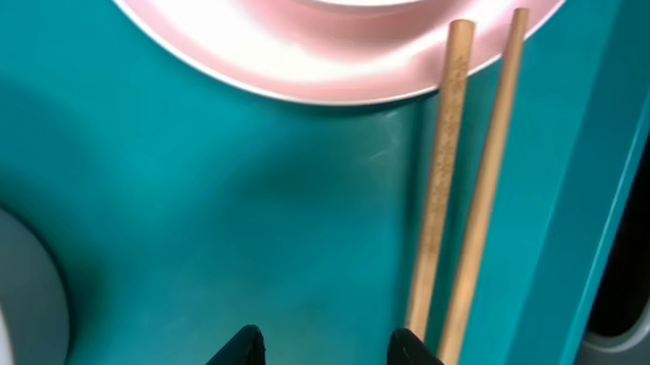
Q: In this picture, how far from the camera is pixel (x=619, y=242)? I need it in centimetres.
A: 15.2 cm.
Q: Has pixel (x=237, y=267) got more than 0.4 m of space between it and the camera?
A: No.
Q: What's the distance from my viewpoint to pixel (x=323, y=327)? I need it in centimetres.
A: 16.1 cm.
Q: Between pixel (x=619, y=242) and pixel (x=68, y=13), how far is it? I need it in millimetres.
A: 216 mm.
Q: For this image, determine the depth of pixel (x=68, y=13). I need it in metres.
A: 0.155 m.
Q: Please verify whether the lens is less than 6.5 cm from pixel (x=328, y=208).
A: No.
